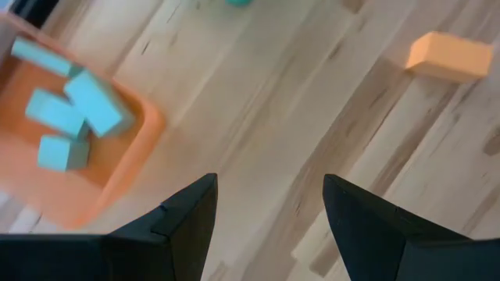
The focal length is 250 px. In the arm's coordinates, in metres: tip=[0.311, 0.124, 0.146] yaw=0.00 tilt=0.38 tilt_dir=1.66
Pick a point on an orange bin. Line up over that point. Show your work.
Orange bin: pixel (73, 194)
Going straight down, the gripper lands at: (267, 164)
Offset right in the image ≈ -0.203 m
Offset up in the image ≈ -0.031 m
Image right, in the arm's axes = (cos(yaw), sin(yaw)) = (cos(0.00), sin(0.00)) = (1.000, 0.000)
Image up, in the arm's axes = (-sin(yaw), cos(yaw)) = (0.000, 1.000)
Move = offset right × image right + offset up × image up = -0.203 × (1.000, 0.000) + (-0.031) × (0.000, 1.000) = (-0.203, -0.031) m
Goal = tip + move = (0.311, 0.124) + (-0.203, -0.031) = (0.108, 0.093) m
Distance to move = √((-0.203)² + (-0.031)²) = 0.205 m
Lined up to begin with (within 0.02 m)? 0.205 ≥ 0.02, so no
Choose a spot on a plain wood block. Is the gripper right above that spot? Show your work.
Plain wood block: pixel (450, 58)
Going straight down, the gripper lands at: (267, 164)
Offset right in the image ≈ 0.172 m
Offset up in the image ≈ 0.102 m
Image right, in the arm's axes = (cos(yaw), sin(yaw)) = (cos(0.00), sin(0.00)) = (1.000, 0.000)
Image up, in the arm's axes = (-sin(yaw), cos(yaw)) = (0.000, 1.000)
Move = offset right × image right + offset up × image up = 0.172 × (1.000, 0.000) + 0.102 × (0.000, 1.000) = (0.172, 0.102) m
Goal = tip + move = (0.311, 0.124) + (0.172, 0.102) = (0.483, 0.226) m
Distance to move = √(0.172² + 0.102²) = 0.200 m
Lined up (within 0.02 m)? 0.200 ≥ 0.02, so no
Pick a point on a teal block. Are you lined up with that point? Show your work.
Teal block: pixel (92, 96)
Going straight down, the gripper lands at: (267, 164)
Offset right in the image ≈ -0.167 m
Offset up in the image ≈ 0.067 m
Image right, in the arm's axes = (cos(yaw), sin(yaw)) = (cos(0.00), sin(0.00)) = (1.000, 0.000)
Image up, in the arm's axes = (-sin(yaw), cos(yaw)) = (0.000, 1.000)
Move = offset right × image right + offset up × image up = -0.167 × (1.000, 0.000) + 0.067 × (0.000, 1.000) = (-0.167, 0.067) m
Goal = tip + move = (0.311, 0.124) + (-0.167, 0.067) = (0.144, 0.191) m
Distance to move = √((-0.167)² + 0.067²) = 0.180 m
Lined up (within 0.02 m)? 0.180 ≥ 0.02, so no
